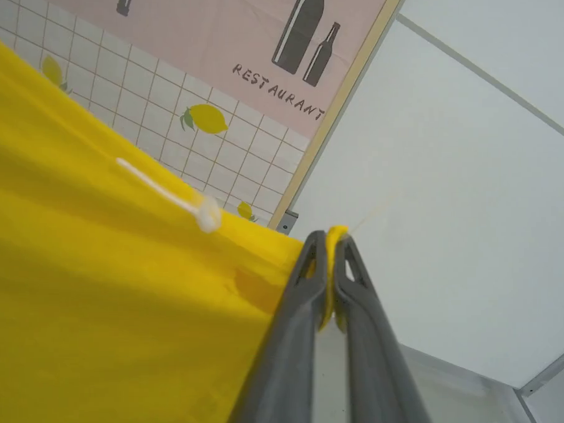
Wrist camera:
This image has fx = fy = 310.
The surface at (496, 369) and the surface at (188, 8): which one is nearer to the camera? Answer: surface at (188, 8)
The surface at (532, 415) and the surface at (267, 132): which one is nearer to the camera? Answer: surface at (267, 132)
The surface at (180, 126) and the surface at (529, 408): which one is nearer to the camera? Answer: surface at (180, 126)
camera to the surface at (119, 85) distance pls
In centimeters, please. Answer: 58.8
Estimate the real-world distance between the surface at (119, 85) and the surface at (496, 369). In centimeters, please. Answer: 142.0
